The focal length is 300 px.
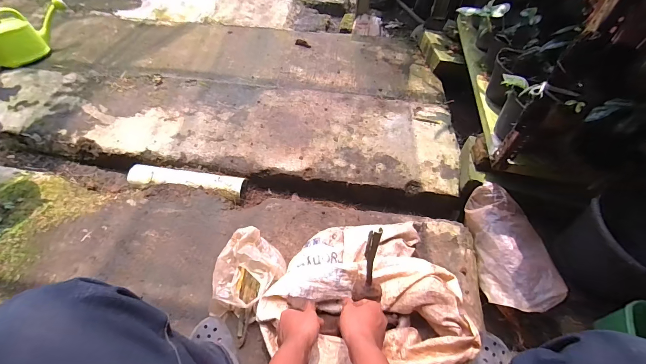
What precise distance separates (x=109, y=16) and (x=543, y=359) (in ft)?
7.434

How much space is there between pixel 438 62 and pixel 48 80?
66.59 inches

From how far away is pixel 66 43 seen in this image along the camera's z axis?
151.7cm

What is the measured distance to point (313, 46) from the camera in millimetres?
1548

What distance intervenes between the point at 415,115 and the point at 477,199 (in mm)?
441

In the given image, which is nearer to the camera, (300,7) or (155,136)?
(155,136)

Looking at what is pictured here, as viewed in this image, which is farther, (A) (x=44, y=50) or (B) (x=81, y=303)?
(A) (x=44, y=50)

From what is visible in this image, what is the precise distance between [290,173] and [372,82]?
60.1 centimetres

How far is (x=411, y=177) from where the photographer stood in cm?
102.1

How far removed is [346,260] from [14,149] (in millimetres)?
1339

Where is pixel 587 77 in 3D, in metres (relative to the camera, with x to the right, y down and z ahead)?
(0.520, -0.206, 0.595)

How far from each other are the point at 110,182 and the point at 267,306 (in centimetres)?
82.9

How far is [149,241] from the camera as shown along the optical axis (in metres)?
0.865

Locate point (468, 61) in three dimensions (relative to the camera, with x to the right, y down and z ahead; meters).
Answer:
(0.579, -0.475, 1.203)

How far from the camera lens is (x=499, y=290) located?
0.789 metres

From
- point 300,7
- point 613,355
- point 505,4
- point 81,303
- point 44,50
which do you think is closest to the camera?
point 613,355

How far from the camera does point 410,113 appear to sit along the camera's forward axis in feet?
3.958

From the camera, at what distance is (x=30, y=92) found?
125.3cm

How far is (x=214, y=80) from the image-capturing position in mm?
1316

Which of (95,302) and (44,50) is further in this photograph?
(44,50)

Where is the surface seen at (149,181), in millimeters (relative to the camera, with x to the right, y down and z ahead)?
(-579, -3, 1022)

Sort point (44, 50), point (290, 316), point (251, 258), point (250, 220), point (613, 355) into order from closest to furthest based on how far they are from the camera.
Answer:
point (613, 355)
point (290, 316)
point (251, 258)
point (250, 220)
point (44, 50)

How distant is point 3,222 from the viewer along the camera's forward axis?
879 mm
